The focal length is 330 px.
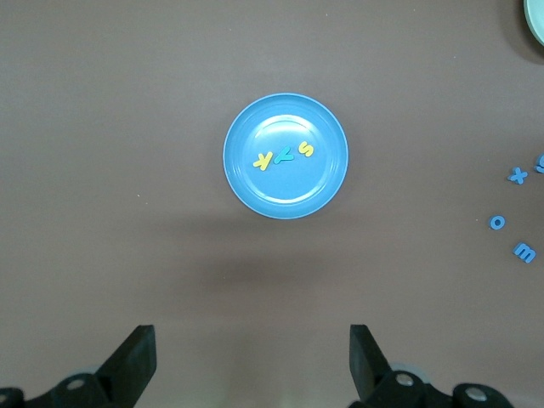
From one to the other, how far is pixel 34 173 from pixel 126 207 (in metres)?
0.156

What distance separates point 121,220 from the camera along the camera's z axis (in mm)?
554

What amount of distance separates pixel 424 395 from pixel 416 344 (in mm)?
599

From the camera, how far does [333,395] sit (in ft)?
2.070

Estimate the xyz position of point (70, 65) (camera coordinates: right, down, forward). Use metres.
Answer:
(-0.315, -0.221, 0.505)

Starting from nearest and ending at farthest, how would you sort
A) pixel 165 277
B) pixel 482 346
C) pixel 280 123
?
pixel 280 123, pixel 165 277, pixel 482 346

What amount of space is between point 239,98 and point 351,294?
1.279ft

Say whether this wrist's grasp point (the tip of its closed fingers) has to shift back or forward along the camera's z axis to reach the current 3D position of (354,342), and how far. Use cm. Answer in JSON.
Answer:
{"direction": "back", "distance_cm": 2.3}

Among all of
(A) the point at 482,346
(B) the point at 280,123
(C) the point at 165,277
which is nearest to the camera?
(B) the point at 280,123

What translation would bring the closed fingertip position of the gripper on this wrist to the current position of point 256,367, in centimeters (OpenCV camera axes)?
(-2.4, 23.7, 45.0)

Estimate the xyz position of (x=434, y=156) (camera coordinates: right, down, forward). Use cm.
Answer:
(27.0, -8.6, 55.2)

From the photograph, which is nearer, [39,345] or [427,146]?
[427,146]

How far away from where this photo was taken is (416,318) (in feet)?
1.988

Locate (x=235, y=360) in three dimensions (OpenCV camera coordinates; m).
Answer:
(-0.074, 0.285, 0.610)

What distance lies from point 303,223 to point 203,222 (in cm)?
17.1

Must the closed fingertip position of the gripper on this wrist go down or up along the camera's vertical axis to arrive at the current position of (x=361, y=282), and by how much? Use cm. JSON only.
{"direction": "down", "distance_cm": 7.2}

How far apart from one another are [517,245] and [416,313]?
216 millimetres

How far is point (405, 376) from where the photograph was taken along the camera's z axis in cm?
10.4

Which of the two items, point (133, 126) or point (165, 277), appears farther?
point (165, 277)

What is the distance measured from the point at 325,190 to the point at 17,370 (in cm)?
64.4

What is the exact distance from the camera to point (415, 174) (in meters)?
0.556

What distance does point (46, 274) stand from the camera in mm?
567

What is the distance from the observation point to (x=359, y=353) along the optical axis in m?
0.134

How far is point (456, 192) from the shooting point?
1.852 feet

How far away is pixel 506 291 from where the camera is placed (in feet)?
1.977

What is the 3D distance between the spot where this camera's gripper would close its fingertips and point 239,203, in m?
0.400

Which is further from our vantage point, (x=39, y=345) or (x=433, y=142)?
(x=39, y=345)
